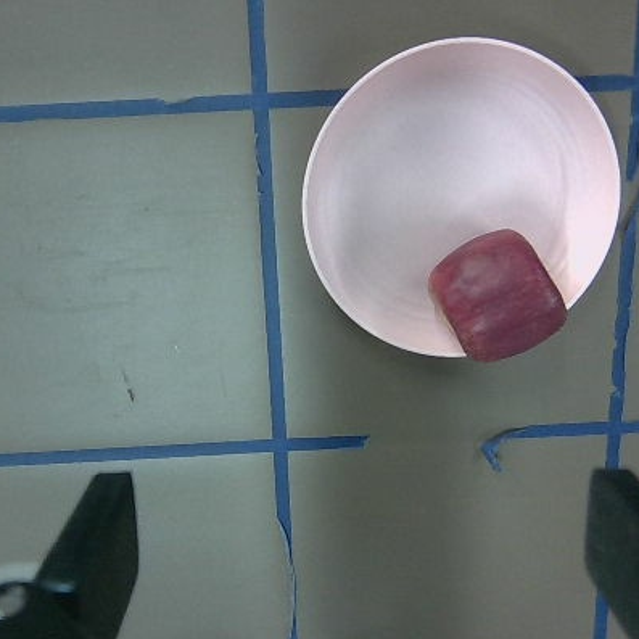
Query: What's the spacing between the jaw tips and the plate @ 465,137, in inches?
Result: About 14.2 inches straight-line.
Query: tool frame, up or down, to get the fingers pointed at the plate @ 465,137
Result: It's up.
